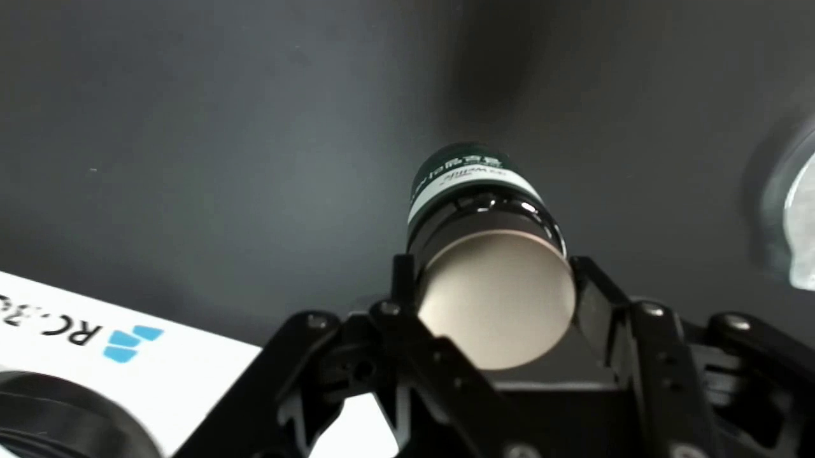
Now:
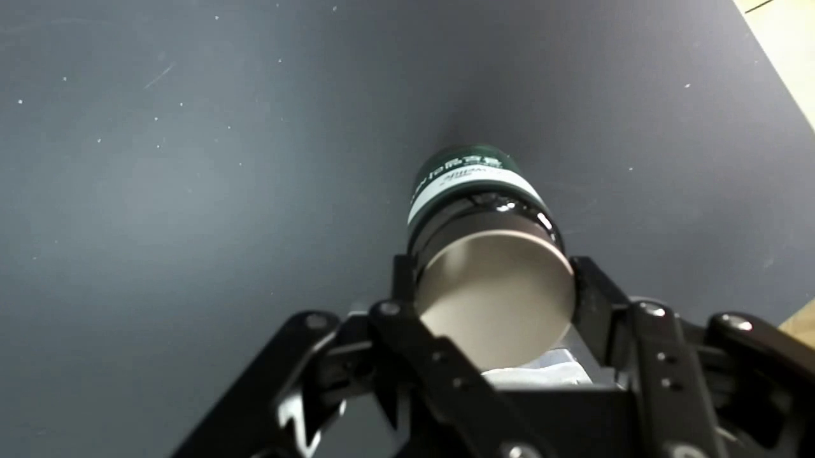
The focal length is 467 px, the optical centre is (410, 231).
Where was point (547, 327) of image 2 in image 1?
moved
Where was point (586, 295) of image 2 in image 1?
on the gripper
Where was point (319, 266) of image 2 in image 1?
[655, 68]
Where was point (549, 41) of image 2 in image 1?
out of view
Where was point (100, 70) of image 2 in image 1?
out of view
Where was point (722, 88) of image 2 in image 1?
out of view
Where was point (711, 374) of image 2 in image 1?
on the gripper
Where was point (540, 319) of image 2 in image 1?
moved
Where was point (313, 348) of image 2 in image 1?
on the gripper
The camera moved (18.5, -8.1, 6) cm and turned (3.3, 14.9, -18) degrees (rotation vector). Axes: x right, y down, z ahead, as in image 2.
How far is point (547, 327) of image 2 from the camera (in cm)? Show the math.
Match in image 1: it moved, so can't triangulate
Depth by eye: about 15.5 cm
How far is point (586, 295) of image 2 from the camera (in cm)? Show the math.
Match in image 1: it moves with the camera, so can't triangulate
Depth by eye: about 14.7 cm
